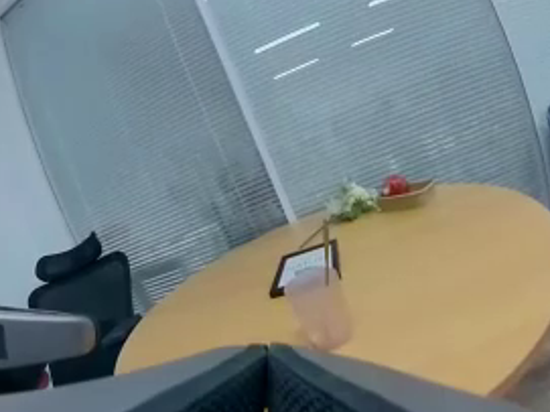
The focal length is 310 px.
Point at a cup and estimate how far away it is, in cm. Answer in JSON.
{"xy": [315, 293], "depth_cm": 37.8}
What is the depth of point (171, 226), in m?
1.349
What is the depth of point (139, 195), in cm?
134.6
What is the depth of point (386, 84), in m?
1.075
